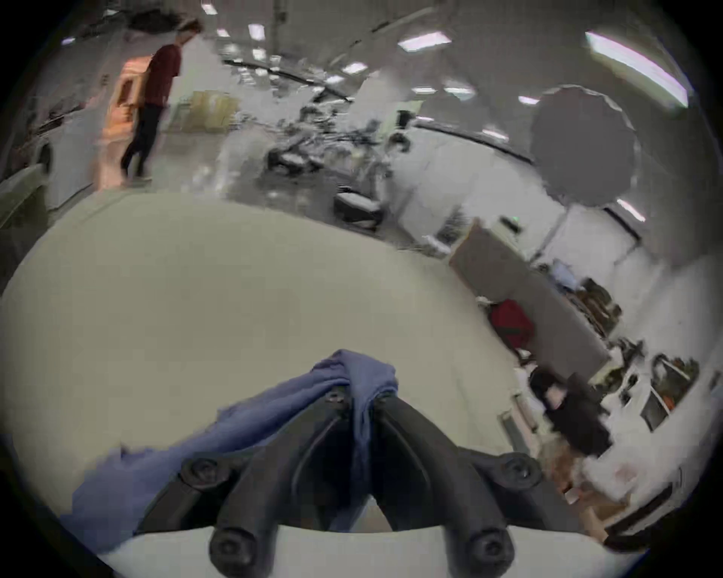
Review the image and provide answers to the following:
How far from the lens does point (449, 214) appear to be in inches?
102.46

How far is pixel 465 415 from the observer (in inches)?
16.74

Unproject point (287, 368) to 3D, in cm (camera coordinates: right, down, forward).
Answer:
(-13.0, 13.7, 34.3)

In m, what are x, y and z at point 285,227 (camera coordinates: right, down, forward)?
(-0.283, -0.233, 0.741)

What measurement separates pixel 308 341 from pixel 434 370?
12.94 inches

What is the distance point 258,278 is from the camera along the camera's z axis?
1.566ft

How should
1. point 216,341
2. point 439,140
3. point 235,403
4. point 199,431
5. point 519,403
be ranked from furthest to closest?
1. point 439,140
2. point 519,403
3. point 216,341
4. point 235,403
5. point 199,431

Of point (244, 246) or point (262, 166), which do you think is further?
point (262, 166)

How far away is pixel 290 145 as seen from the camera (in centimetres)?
281.8

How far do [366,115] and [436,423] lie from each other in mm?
6047

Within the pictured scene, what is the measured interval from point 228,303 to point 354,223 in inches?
89.93

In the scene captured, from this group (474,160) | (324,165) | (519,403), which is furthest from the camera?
(324,165)

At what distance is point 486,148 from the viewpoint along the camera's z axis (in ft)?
6.822

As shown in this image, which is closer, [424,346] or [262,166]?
[424,346]

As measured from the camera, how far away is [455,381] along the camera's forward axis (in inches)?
20.00

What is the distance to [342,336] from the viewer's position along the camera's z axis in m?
0.466

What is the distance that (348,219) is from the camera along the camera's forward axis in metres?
2.451

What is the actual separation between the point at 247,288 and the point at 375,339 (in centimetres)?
32.3

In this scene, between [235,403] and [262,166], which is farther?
[262,166]

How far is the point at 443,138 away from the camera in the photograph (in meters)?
2.695

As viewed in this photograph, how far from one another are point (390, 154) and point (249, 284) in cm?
224.4

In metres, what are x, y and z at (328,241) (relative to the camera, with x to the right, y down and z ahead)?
(-0.130, -0.187, 0.809)

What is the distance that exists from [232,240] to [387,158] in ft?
6.932
